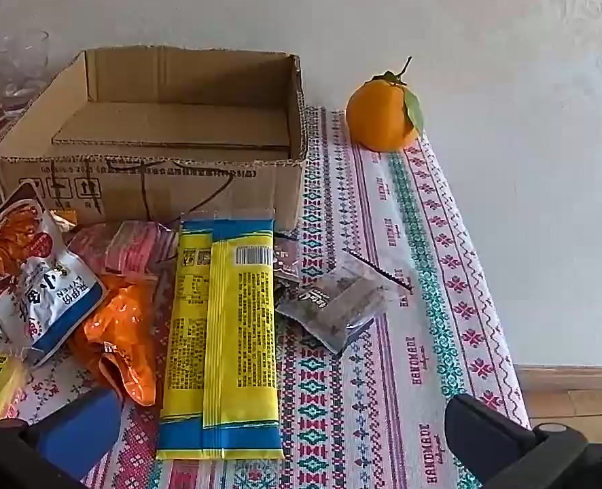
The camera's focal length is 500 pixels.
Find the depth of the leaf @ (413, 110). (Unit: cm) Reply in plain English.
The camera depth at the leaf @ (413, 110) is 53.2 centimetres.
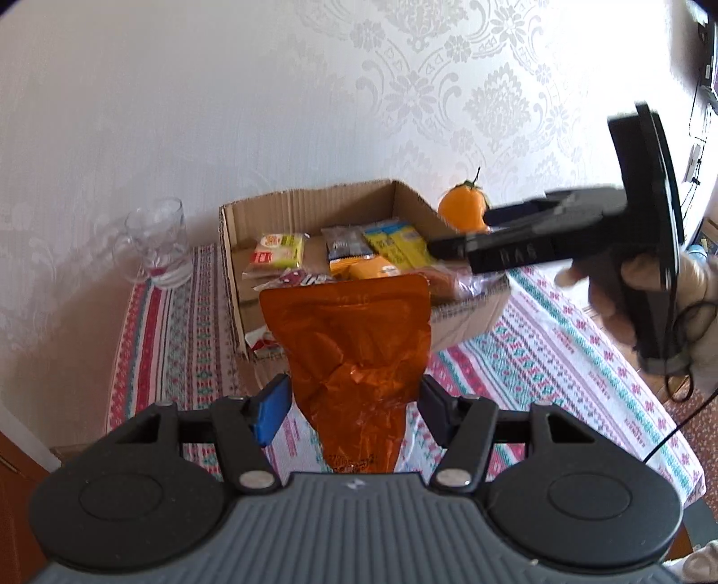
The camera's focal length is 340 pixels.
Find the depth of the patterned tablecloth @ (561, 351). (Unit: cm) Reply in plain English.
The camera depth at the patterned tablecloth @ (561, 351) is 32.2 centimetres.
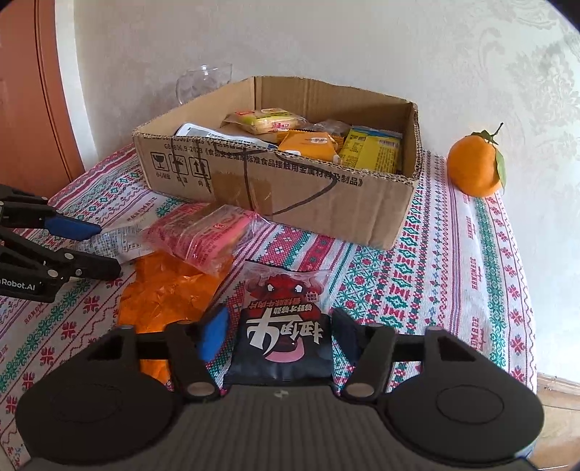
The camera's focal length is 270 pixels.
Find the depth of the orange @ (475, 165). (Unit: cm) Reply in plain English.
The camera depth at the orange @ (475, 165) is 26.0 centimetres.
